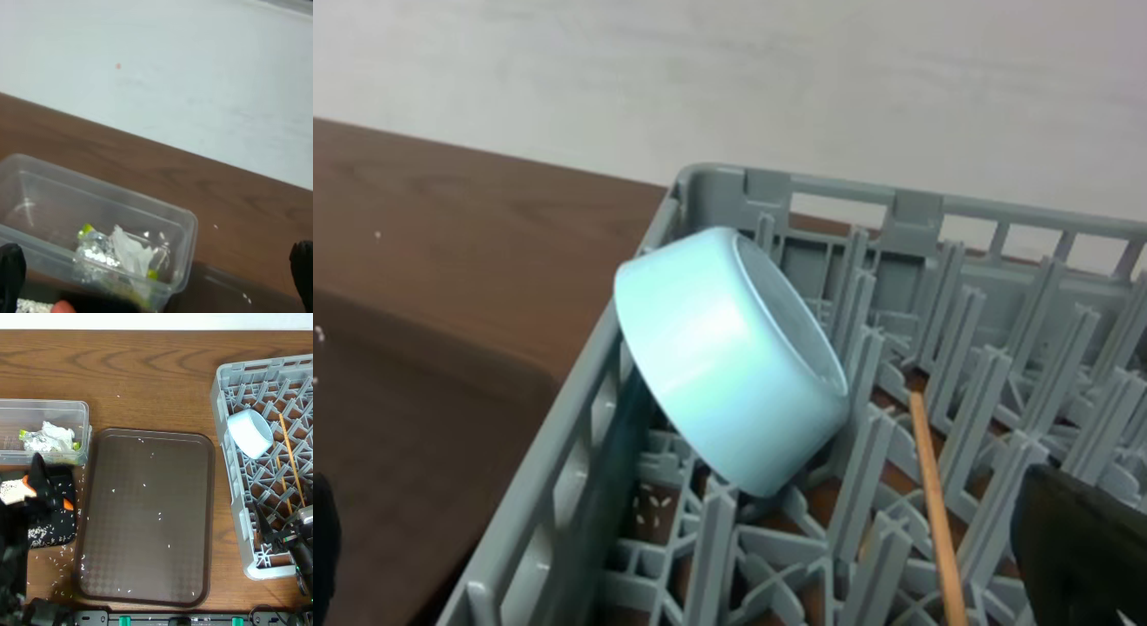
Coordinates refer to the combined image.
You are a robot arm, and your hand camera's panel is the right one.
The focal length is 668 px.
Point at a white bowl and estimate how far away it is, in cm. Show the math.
Location: (732, 360)
Edge pixels: (658, 251), (807, 460)
Size in the image = √((807 − 658)² + (460 − 251)²) = 257 px
Real size ≈ 10.1 cm
Distance from the camera = focal length × real size / size in the image = 668 × 10.1 / 257 = 26.3 cm
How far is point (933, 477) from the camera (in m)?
0.310
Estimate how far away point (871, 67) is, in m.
0.549
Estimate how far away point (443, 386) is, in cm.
37.1
